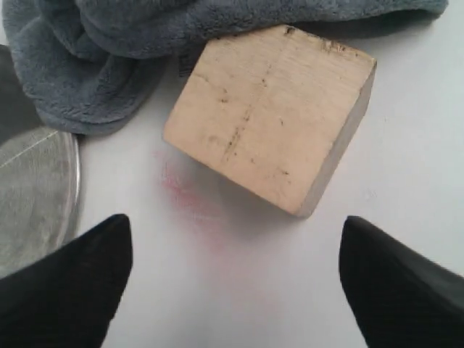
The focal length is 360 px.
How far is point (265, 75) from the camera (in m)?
0.169
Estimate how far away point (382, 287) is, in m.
0.092
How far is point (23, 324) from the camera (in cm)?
6.1
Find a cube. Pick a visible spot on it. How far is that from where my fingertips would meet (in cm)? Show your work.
Where the fingertips would meet: pixel (236, 259), depth ≈ 12.0 cm
Cube: pixel (267, 116), depth ≈ 16.6 cm
Forward = object depth − fingertip depth = 16.6 − 12.0 = 4.6 cm
Right of the fingertips ≈ 1.5 cm
Down from the fingertips ≈ -5.4 cm
Straight-line distance = √(forward² + right² + down²) = √(4.6² + 1.5² + (-5.4)²) = 7.3 cm
